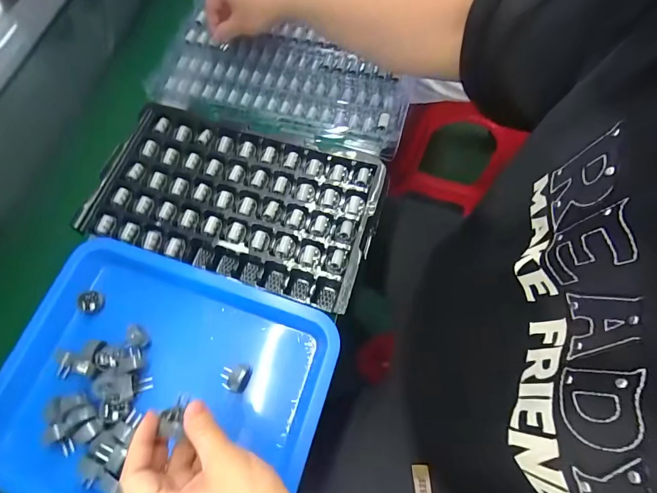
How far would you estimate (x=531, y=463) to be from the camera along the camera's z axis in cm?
25.4

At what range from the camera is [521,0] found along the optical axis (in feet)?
1.11

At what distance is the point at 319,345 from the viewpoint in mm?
392

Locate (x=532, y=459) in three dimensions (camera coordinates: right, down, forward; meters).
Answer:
(0.135, 0.143, 0.254)

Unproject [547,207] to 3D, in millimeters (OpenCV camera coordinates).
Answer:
(176, -32, 313)

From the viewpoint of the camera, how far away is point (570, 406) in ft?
0.77

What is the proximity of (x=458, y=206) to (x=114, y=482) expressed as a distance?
1.09 m

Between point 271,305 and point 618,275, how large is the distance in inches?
11.26

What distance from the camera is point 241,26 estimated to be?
0.51 metres

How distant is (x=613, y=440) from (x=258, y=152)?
44.1 cm

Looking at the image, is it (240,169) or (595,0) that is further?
(240,169)

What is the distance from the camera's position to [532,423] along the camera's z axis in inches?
10.19

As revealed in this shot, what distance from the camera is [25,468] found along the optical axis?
0.33 meters

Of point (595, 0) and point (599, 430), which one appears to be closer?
point (599, 430)

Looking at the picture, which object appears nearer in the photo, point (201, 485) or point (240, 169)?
point (201, 485)

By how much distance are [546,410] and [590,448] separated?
3.3 cm

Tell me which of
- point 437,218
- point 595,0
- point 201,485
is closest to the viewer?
point 201,485

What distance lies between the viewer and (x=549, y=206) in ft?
1.01

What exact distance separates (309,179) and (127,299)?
10.47 inches

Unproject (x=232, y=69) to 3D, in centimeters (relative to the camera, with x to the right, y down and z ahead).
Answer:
(-14.8, -26.6, 53.4)

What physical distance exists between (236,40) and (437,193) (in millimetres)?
810

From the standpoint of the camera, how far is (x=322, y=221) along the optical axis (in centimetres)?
43.9

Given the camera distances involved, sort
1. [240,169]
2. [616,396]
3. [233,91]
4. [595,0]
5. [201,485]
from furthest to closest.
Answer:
[233,91] > [240,169] > [595,0] > [201,485] > [616,396]
